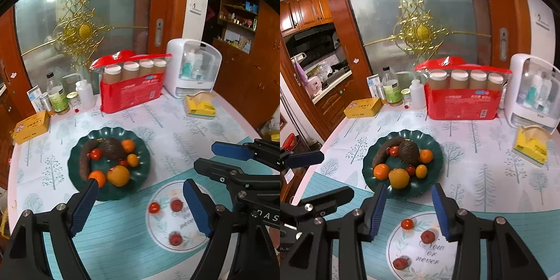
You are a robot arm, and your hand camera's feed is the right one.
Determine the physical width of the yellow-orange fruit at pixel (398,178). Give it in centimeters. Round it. Around 5 centimeters, I'd say.
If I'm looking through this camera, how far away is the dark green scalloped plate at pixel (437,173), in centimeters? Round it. The camera is 34 centimeters from the dark green scalloped plate at pixel (437,173).
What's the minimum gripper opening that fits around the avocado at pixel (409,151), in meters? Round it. I'd say 0.06 meters.
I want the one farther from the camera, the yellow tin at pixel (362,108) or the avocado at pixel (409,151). Looks like the yellow tin.
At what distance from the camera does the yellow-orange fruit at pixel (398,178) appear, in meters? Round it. The camera is 0.32 meters from the yellow-orange fruit at pixel (398,178).
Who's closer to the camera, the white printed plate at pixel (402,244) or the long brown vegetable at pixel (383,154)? The nearer one is the white printed plate.
